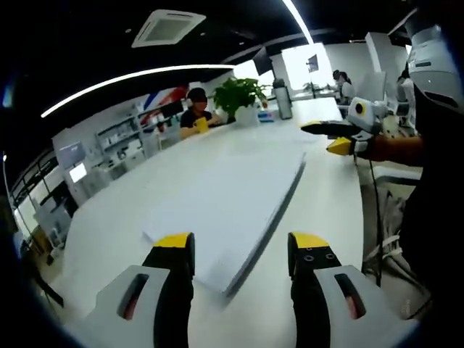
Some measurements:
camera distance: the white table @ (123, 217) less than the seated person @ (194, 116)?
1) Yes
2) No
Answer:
1) Yes
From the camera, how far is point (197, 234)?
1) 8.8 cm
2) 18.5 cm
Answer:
2) 18.5 cm
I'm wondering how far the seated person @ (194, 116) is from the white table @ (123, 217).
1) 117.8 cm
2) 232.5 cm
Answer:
1) 117.8 cm
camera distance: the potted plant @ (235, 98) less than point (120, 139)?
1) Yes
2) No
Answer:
1) Yes
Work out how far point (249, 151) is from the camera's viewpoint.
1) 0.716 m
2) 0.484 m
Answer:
2) 0.484 m
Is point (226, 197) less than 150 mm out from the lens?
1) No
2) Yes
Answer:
1) No
